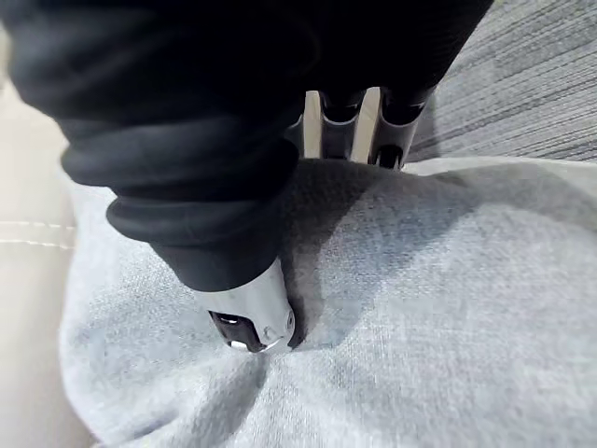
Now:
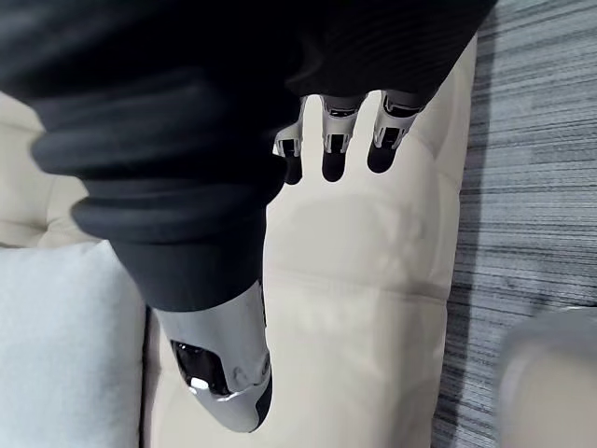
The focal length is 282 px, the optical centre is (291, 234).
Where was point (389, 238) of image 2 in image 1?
hidden
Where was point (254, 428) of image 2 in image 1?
moved
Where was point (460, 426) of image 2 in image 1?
out of view
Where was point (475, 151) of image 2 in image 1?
hidden
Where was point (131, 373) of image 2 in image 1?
out of view
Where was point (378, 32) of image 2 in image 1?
on the gripper
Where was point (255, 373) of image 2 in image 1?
on the gripper
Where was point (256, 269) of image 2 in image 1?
on the gripper
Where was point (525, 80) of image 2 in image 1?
out of view
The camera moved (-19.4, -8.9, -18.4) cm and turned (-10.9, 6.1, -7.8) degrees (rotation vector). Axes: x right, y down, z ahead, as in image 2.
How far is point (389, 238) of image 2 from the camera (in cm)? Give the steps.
Match in image 1: hidden, so can't triangulate
Estimated depth ≈ 31.5 cm
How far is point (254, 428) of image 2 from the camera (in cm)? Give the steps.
Match in image 1: it moved, so can't triangulate
Estimated depth ≈ 7.7 cm
